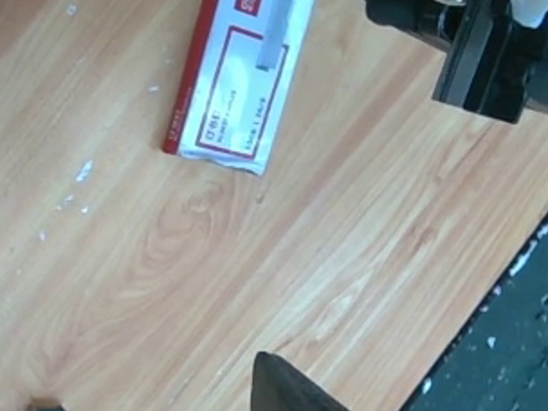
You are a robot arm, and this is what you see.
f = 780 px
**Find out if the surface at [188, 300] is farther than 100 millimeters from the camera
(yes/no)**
Yes.

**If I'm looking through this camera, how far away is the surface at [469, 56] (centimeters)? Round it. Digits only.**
17

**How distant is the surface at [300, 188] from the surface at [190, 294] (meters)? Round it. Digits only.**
0.06

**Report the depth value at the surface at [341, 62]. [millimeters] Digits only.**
323

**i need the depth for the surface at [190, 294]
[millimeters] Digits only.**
306

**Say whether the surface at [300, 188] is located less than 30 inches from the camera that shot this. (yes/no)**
Yes.

